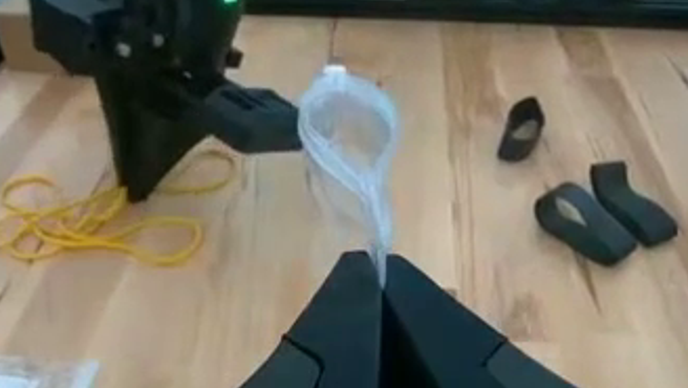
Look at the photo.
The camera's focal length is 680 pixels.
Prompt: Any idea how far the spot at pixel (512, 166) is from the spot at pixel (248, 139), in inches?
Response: about 7.3in

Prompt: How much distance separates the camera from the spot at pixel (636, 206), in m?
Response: about 0.387m

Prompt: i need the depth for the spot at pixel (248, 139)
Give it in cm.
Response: about 33.5cm

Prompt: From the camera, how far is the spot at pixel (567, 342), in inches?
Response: about 13.0in

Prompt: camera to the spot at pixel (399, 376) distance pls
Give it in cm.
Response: about 8.3cm

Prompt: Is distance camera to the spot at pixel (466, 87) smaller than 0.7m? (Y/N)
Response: Y

